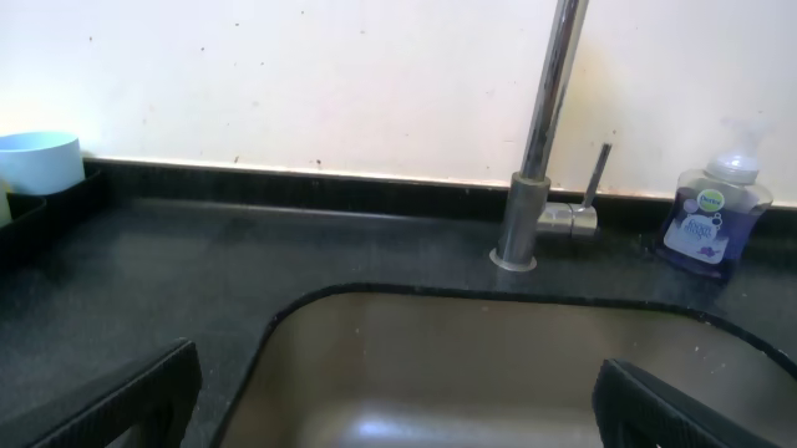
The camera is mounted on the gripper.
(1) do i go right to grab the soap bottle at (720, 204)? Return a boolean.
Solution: true
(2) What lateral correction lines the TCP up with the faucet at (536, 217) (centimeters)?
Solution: 12.7 centimetres right
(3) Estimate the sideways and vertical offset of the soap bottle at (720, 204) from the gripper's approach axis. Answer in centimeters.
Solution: 31.7 centimetres right, 9.4 centimetres down
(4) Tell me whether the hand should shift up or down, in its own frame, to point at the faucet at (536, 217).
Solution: down
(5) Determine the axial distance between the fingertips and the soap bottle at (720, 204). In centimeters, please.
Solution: 30.3 centimetres
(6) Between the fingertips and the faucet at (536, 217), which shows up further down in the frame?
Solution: the fingertips
